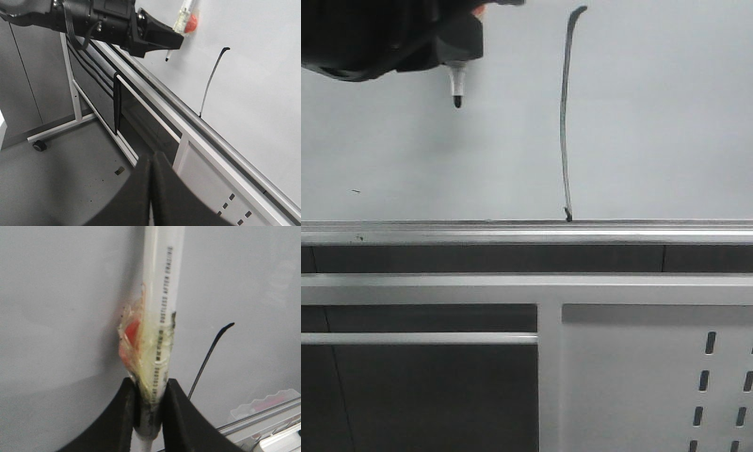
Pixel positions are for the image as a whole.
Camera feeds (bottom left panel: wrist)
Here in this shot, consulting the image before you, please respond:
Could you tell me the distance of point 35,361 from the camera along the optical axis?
11.2cm

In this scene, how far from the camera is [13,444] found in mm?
138

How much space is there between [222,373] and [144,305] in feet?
0.429

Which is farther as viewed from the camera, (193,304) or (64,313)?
(193,304)

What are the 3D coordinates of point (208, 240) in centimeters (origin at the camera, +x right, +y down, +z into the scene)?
(2.9, -4.4, 11.6)

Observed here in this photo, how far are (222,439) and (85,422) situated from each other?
0.112 metres

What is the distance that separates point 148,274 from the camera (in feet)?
0.292

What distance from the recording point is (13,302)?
93 mm

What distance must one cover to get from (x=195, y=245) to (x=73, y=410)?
118 mm

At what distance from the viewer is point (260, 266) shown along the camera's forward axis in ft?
0.466

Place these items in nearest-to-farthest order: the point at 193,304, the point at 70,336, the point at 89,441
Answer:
the point at 89,441 → the point at 70,336 → the point at 193,304

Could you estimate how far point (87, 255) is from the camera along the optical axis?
0.095 meters

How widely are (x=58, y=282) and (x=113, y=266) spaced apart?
0.024 metres

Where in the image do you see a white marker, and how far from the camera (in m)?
[162, 296], 0.090 m

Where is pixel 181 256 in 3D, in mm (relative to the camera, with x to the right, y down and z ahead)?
(15, -36, 114)

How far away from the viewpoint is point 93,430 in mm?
70

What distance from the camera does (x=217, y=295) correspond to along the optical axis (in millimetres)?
140

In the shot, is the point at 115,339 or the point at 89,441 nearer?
the point at 89,441
